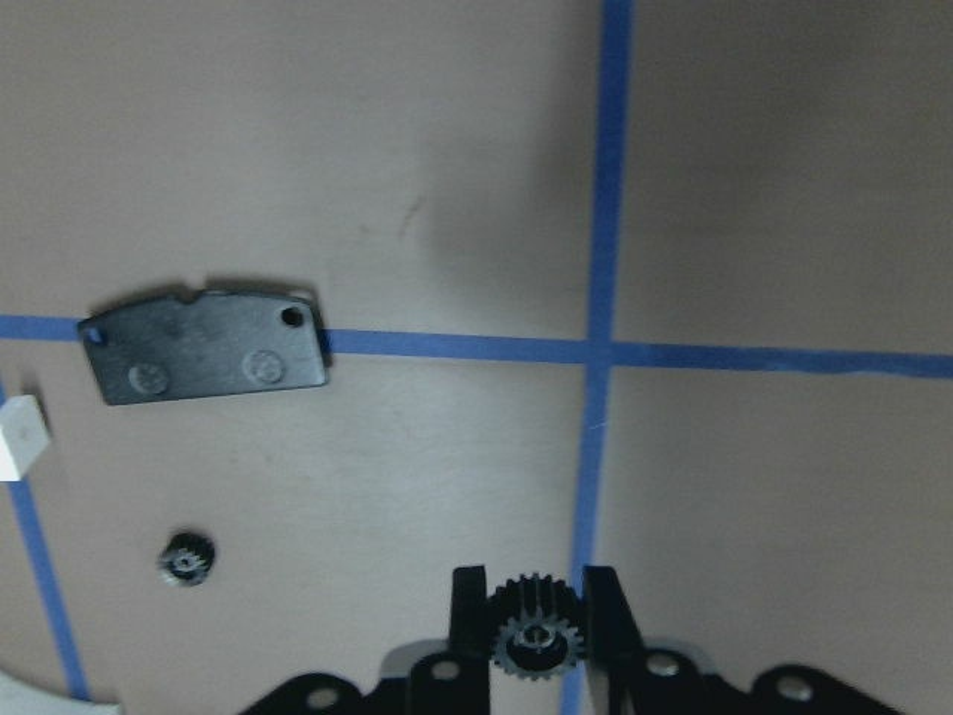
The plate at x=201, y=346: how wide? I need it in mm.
Something like 39 mm.
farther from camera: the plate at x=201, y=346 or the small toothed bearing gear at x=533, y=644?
The plate is more distant.
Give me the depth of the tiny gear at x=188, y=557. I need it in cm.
Its depth is about 29.6 cm.
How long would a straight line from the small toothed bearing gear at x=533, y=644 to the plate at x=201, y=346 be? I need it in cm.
Best guess: 17.0 cm.
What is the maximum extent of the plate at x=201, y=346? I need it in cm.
close to 8.8 cm
